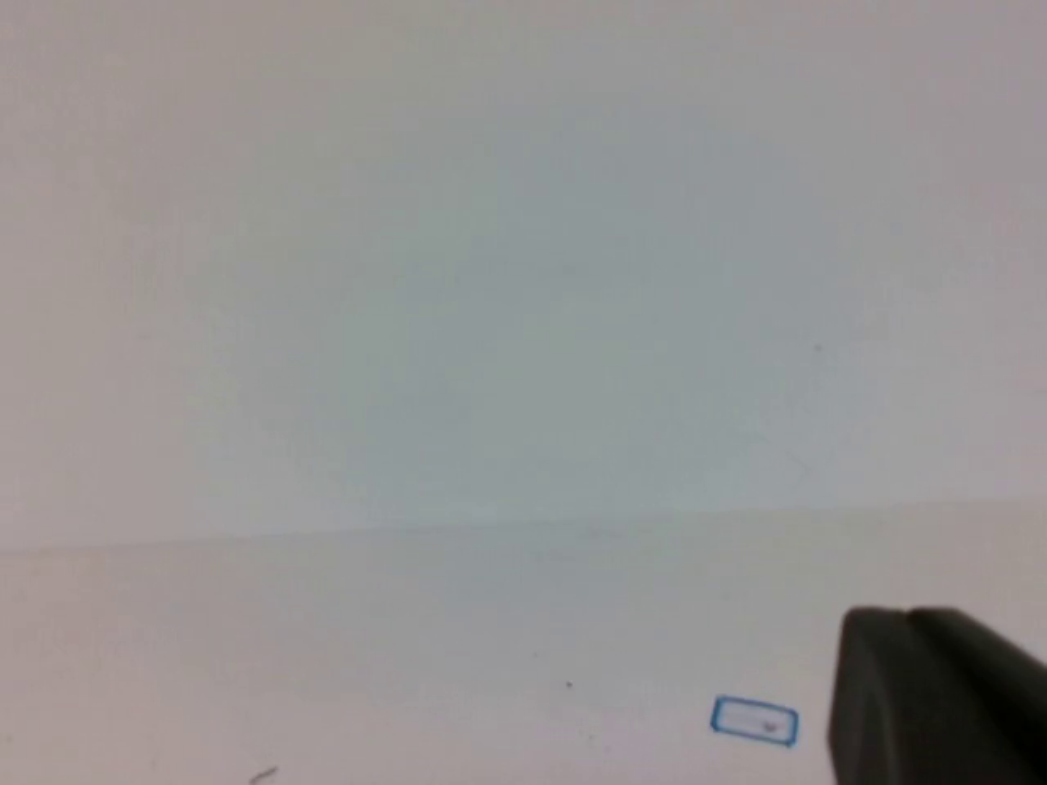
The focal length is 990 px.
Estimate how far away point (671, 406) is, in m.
0.567
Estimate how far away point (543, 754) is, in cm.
46.0
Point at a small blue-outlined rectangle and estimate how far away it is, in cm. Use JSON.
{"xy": [753, 720], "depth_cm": 47.1}
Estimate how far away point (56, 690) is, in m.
0.509
